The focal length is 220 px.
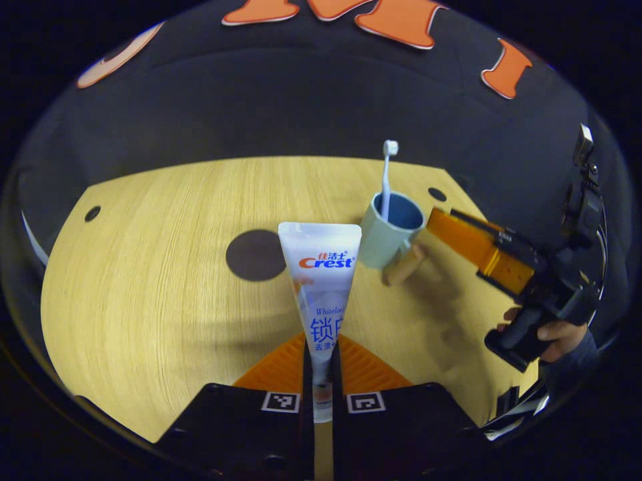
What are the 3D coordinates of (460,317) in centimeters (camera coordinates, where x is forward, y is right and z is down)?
(28.0, 23.4, 14.5)

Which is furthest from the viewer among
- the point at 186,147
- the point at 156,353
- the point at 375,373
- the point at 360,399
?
the point at 186,147

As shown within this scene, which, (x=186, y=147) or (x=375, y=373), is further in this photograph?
(x=186, y=147)

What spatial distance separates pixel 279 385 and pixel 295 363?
0.078 ft

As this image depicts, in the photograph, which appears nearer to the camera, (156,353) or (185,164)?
(156,353)

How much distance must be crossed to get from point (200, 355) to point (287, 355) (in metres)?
0.175

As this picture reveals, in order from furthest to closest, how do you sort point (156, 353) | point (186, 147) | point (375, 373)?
point (186, 147) > point (156, 353) > point (375, 373)

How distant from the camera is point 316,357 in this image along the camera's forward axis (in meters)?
0.109

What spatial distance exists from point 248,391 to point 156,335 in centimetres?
23.7

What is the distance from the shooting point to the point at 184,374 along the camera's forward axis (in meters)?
0.169

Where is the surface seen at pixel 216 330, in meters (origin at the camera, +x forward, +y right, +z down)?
(0.220, -0.129, 0.126)

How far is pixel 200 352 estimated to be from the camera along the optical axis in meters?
0.196

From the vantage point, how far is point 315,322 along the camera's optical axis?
0.111m

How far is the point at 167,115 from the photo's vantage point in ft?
1.008

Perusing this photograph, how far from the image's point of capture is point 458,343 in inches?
9.83

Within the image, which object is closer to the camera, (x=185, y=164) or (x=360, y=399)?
(x=360, y=399)

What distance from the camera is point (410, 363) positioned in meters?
0.224

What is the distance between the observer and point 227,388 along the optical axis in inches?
2.42

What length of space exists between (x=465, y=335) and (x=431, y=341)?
0.077 m

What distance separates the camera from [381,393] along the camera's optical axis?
62 millimetres

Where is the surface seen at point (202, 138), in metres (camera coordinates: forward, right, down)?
(0.399, -0.280, -0.278)

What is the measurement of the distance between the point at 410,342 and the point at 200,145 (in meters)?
0.616

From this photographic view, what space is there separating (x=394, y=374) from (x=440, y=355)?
0.238 meters
